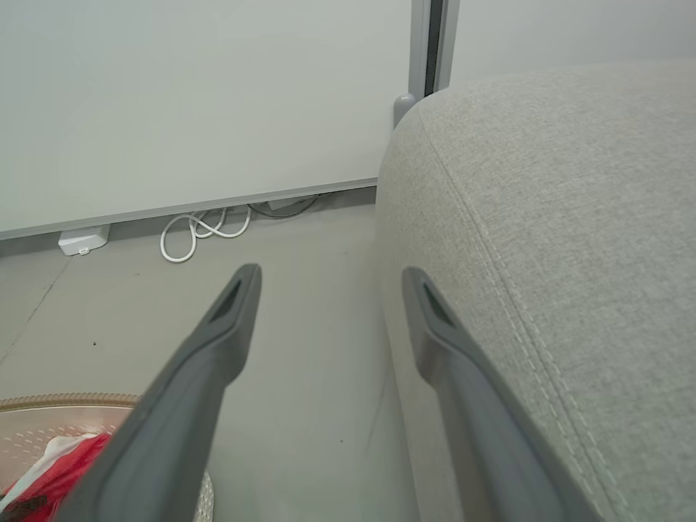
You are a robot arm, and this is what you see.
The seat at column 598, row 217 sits 0.178 meters from the camera.
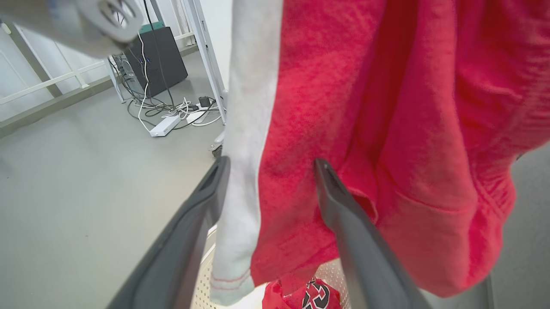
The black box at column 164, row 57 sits 1.856 meters from the camera.
